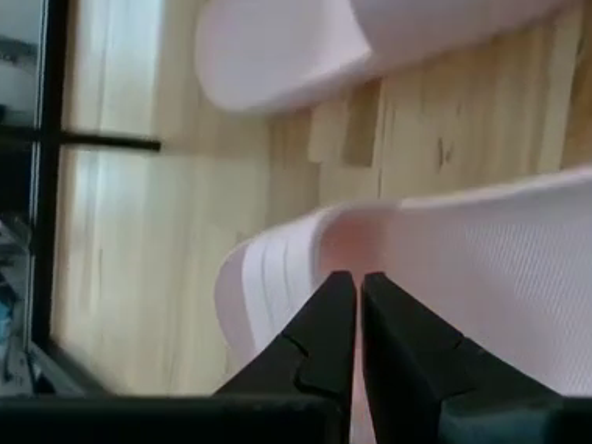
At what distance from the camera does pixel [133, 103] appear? That's 416 millimetres.
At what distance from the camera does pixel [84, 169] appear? That's 485 millimetres.
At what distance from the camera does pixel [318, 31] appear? That's 230 millimetres.
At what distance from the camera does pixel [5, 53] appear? That's 2894 millimetres.
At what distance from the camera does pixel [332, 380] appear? That's 62 millimetres.
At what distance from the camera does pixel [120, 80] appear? That's 432 millimetres.
